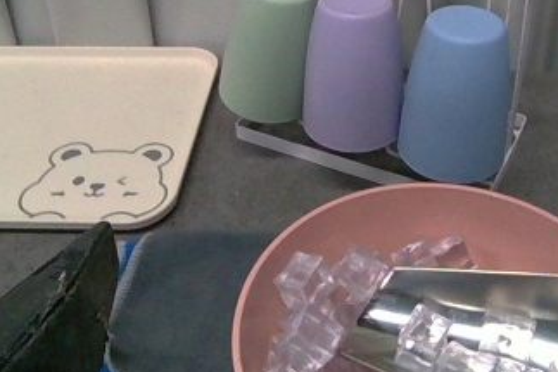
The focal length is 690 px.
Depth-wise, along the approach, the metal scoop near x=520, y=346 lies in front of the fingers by 13.7 cm.
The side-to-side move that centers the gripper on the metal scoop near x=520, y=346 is 8.0 cm right.
